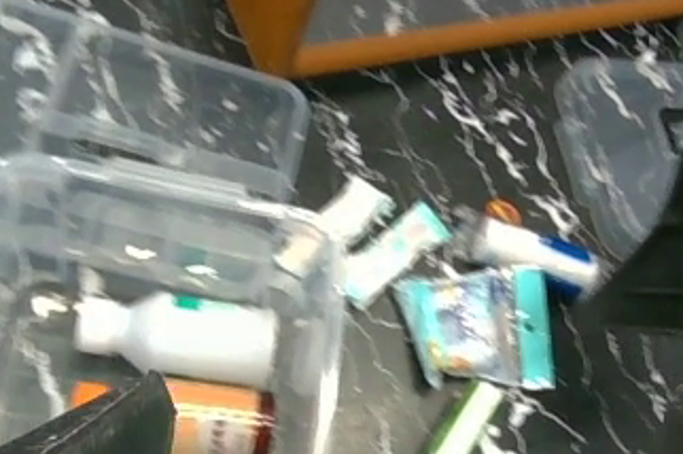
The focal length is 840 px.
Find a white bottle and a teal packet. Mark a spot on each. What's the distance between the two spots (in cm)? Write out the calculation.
White bottle: pixel (194, 338), depth ≈ 43.0 cm
Teal packet: pixel (476, 325), depth ≈ 52.0 cm
Difference across the image ≈ 15.1 cm
Depth difference = 52.0 - 43.0 = 9.0 cm
Straight-line distance = sqrt(difference across the image^2 + depth difference^2) = sqrt(15.1^2 + 9.0^2) = 17.6 cm
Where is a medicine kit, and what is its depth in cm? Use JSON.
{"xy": [104, 168], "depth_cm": 36.5}
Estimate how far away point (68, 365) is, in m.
0.445
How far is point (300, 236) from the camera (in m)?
0.398
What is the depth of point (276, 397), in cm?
44.3
